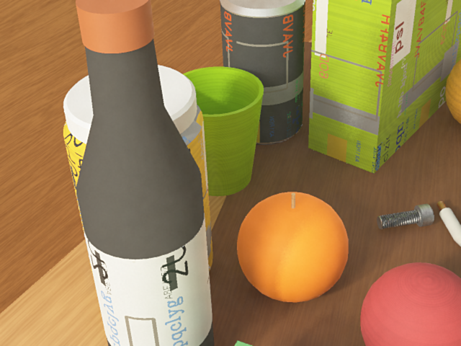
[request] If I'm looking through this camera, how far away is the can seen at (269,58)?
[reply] 22.0 inches or so.
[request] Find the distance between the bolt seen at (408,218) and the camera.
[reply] That's 20.2 inches.
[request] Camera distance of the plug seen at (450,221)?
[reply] Its depth is about 20.2 inches.
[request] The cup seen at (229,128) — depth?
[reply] Roughly 20.2 inches.
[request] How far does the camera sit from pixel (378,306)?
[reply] Depth: 15.4 inches.
